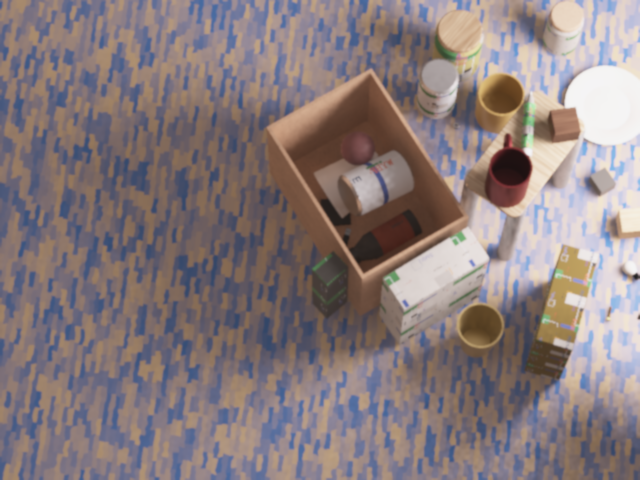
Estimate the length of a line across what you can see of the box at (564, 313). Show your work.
Physical size ≈ 6.5 cm
Opposite edges: (542, 307), (581, 318)
Size in pixels = √((581 − 542)² + (318 − 307)²) = 41 px
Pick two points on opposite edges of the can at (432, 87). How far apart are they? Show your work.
Physical size ≈ 6.6 cm
Opposite edges: (418, 85), (456, 91)
Size in pixels = √((456 − 418)² + (91 − 85)²) = 38 px
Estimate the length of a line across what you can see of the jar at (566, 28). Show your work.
Physical size ≈ 6.0 cm
Opposite edges: (546, 24), (580, 32)
Size in pixels = √((580 − 546)² + (32 − 24)²) = 35 px
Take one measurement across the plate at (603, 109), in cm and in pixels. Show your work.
Physical size ≈ 14.2 cm
Opposite edges: (603, 66), (603, 143)
Size in pixels = 143 − 66 = 77 px
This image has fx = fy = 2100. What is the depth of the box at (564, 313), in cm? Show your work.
Distance from the camera = focal length × physical size / size in pixels = 2100 × 6.5 / 41 = 332.9 cm
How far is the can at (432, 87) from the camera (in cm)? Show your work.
Distance from the camera = focal length × physical size / size in pixels = 2100 × 6.6 / 38 = 364.7 cm
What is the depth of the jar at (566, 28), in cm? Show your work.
Distance from the camera = focal length × physical size / size in pixels = 2100 × 6.0 / 35 = 360.0 cm
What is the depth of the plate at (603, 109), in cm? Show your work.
Distance from the camera = focal length × physical size / size in pixels = 2100 × 14.2 / 77 = 387.3 cm
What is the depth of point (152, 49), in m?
3.698
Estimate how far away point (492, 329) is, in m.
3.501
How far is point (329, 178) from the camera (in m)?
3.519
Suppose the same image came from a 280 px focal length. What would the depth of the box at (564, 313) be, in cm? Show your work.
Distance from the camera = focal length × physical size / size in pixels = 280 × 6.5 / 41 = 44.4 cm
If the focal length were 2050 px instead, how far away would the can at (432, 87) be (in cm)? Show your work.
Distance from the camera = focal length × physical size / size in pixels = 2050 × 6.6 / 38 = 356.1 cm
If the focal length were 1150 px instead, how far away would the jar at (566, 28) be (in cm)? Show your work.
Distance from the camera = focal length × physical size / size in pixels = 1150 × 6.0 / 35 = 197.1 cm
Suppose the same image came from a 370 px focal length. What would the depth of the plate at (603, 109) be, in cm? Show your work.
Distance from the camera = focal length × physical size / size in pixels = 370 × 14.2 / 77 = 68.2 cm
